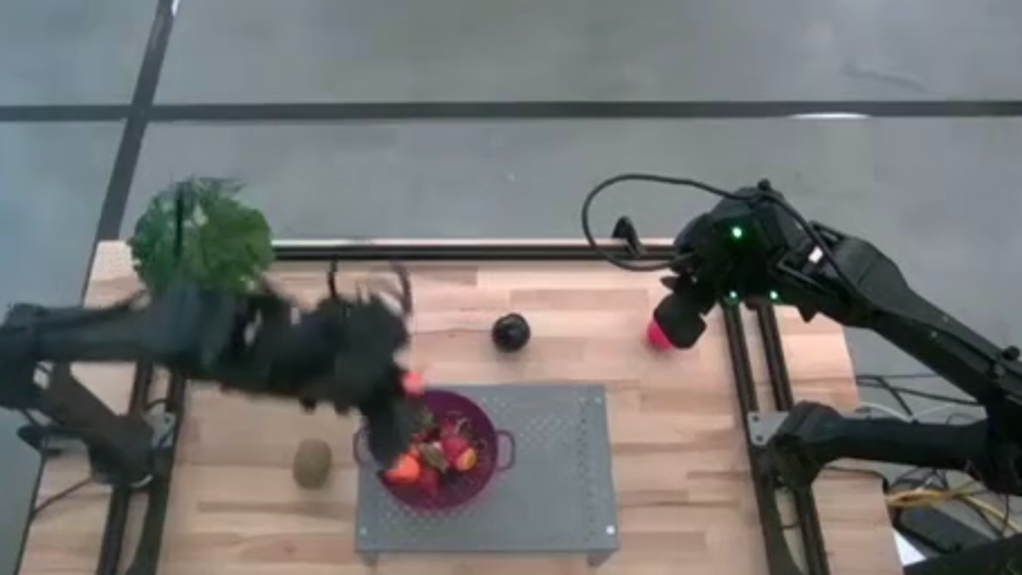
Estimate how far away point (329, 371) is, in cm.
53.9
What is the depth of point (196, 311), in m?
0.549
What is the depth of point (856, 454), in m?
0.858
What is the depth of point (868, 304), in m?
0.673
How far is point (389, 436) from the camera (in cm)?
63.1
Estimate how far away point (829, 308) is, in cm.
69.4
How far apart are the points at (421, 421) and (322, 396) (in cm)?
9.0
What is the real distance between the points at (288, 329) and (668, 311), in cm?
46.9
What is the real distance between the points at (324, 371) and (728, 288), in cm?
49.9
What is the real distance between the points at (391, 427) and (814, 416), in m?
0.578
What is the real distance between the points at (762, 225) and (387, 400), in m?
0.414
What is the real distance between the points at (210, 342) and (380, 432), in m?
0.172
